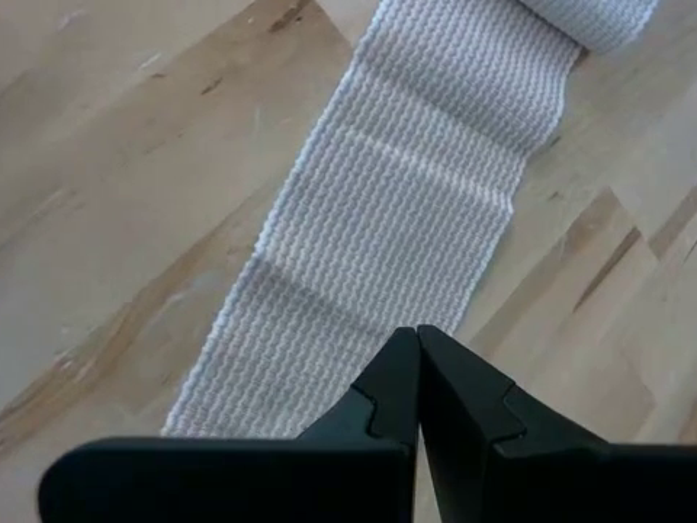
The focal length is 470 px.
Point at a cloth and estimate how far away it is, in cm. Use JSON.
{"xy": [388, 218], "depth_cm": 15.8}
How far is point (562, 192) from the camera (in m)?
0.184
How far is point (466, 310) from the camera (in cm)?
16.8
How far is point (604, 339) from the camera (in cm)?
19.1
